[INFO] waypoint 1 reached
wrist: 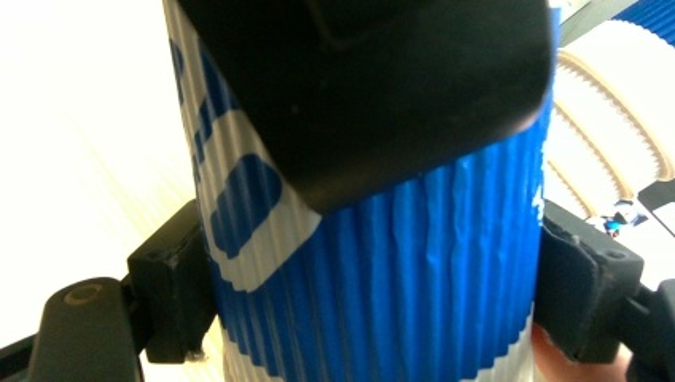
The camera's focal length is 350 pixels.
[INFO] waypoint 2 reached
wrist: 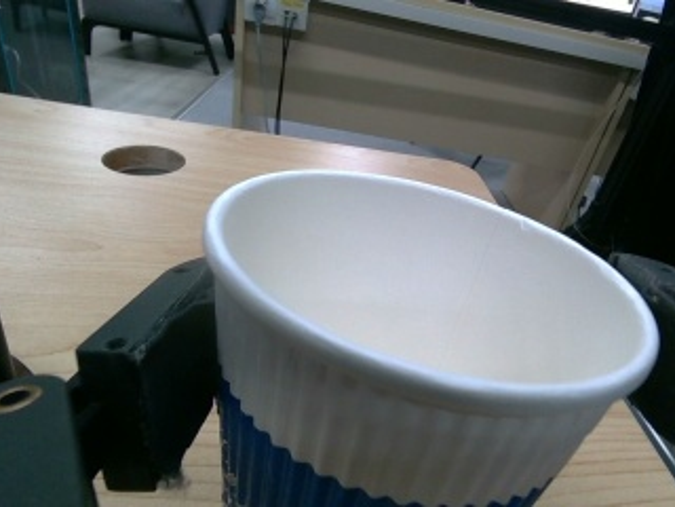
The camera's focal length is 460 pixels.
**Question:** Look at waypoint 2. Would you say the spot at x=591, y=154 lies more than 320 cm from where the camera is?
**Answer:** no

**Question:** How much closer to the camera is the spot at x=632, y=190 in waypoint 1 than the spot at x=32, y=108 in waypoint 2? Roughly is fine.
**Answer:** 21 cm

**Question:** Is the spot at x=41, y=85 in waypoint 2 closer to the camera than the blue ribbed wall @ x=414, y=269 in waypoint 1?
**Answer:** no

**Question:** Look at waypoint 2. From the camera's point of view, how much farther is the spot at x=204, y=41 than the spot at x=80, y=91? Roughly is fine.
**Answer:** approx. 106 cm

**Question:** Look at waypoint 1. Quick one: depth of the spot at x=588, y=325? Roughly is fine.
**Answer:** approx. 7 cm

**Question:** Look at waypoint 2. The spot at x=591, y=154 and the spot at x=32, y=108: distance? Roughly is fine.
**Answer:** approx. 151 cm

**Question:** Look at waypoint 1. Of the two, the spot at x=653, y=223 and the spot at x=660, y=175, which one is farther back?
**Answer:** the spot at x=653, y=223

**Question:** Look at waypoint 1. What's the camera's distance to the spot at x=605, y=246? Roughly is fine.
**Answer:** approx. 7 cm

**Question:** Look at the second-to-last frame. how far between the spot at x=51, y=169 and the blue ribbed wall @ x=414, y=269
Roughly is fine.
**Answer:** approx. 20 cm

